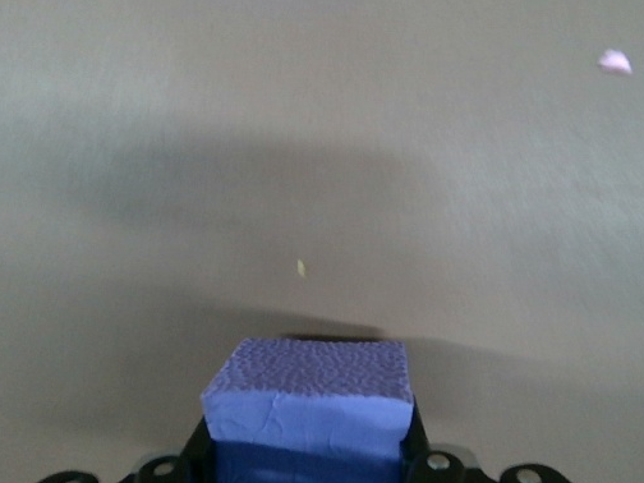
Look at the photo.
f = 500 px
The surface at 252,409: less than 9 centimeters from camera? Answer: nope
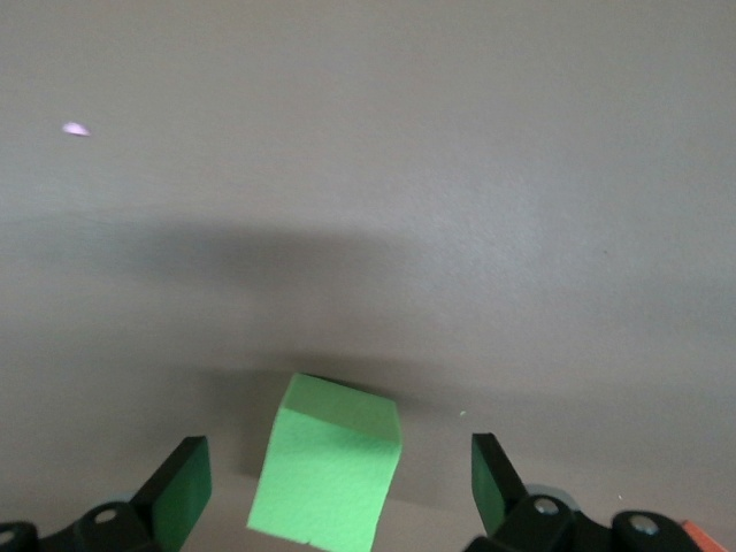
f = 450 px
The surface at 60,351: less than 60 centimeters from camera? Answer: yep
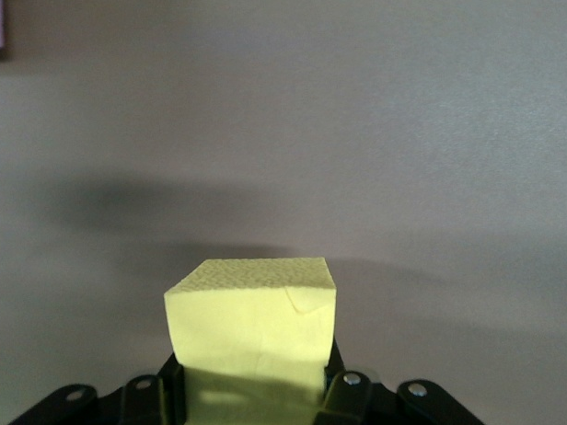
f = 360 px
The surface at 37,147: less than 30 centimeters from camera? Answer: yep
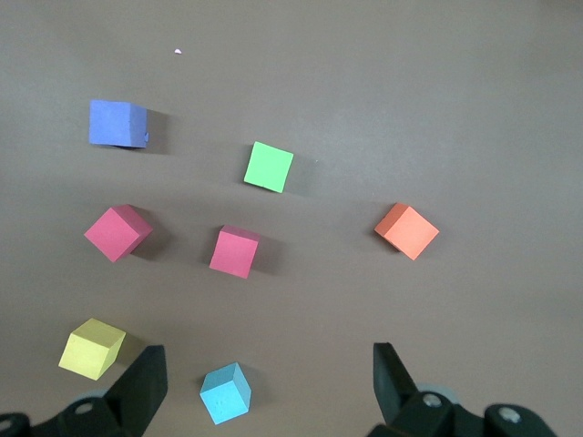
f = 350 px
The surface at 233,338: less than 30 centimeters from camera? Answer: nope
